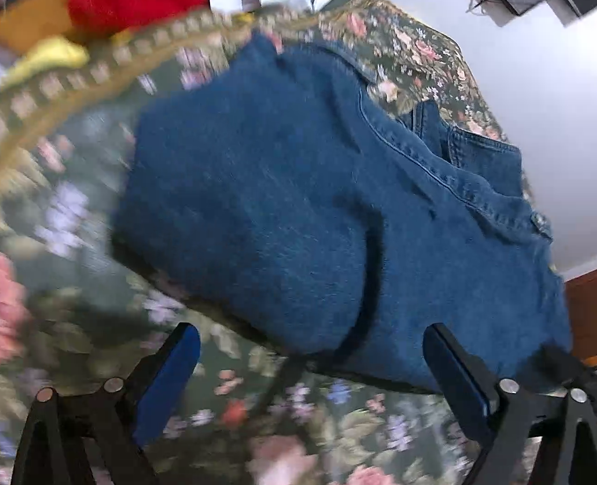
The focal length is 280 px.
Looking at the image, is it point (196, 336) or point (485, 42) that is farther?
point (485, 42)

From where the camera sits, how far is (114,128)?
0.10 m

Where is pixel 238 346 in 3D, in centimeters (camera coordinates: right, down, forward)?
(-3.3, 5.7, 14.5)

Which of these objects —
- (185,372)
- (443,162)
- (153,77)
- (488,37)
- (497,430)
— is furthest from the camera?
(488,37)

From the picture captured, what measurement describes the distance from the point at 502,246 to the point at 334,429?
0.830 ft

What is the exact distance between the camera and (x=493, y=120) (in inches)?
20.84

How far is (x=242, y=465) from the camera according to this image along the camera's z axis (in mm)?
120

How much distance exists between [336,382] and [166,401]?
0.418 ft

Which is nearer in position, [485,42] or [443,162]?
[443,162]

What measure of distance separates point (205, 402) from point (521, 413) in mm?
140

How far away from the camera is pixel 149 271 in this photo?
113 millimetres

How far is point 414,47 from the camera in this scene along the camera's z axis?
415 mm

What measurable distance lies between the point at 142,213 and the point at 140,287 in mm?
32

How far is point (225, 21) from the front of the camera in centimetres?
18.3

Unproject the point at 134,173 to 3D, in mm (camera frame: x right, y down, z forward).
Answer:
(-69, -29, 102)

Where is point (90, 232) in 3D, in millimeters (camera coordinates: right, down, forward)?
(-87, -5, 95)

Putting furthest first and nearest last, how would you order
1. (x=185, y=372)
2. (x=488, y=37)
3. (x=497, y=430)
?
1. (x=488, y=37)
2. (x=185, y=372)
3. (x=497, y=430)

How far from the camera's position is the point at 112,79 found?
105 millimetres

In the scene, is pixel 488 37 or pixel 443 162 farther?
pixel 488 37

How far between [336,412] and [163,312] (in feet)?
0.41

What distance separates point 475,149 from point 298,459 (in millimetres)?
330

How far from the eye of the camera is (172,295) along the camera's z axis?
12.2 centimetres

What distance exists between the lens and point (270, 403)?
0.487 ft
